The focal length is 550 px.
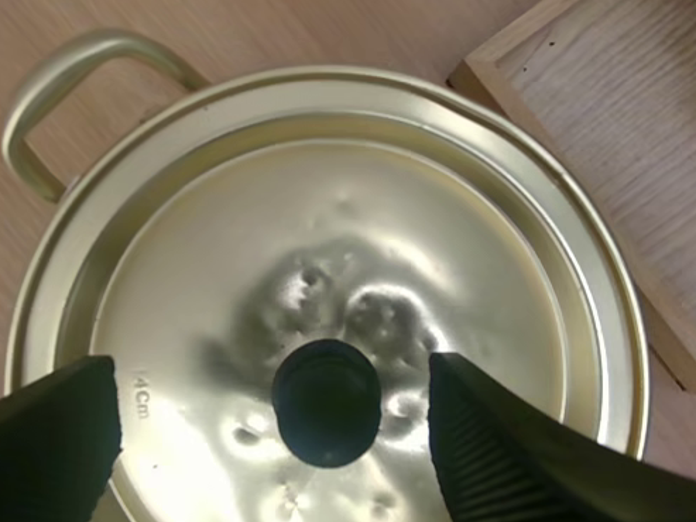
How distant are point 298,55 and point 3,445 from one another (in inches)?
7.25

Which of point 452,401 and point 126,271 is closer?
point 452,401

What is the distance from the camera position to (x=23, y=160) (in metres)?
0.14

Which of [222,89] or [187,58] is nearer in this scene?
[222,89]

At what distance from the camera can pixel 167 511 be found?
151 millimetres

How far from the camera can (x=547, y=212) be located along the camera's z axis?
150 millimetres

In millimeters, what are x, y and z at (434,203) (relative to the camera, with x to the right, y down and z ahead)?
(24, -16, 153)

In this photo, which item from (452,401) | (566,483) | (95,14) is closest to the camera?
(566,483)

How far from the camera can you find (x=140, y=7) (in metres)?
0.22

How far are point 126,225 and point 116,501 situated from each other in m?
0.08

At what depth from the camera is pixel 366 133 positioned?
0.15 metres

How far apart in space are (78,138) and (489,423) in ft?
0.66

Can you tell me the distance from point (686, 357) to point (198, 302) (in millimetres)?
179

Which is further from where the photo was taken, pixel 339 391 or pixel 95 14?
pixel 95 14

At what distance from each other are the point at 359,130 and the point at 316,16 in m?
0.10

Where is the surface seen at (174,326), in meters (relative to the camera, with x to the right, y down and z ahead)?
(-0.047, 0.018, 0.149)

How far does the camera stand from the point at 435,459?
114mm

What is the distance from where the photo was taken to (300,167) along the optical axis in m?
0.15

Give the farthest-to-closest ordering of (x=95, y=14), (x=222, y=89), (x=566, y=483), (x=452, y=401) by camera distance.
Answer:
(x=95, y=14) → (x=222, y=89) → (x=452, y=401) → (x=566, y=483)

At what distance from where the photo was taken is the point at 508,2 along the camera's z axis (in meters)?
0.23

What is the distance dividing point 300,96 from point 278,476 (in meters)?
0.10

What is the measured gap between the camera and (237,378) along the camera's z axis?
0.478 ft

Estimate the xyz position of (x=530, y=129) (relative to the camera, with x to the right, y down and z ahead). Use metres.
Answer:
(0.067, -0.049, 0.203)
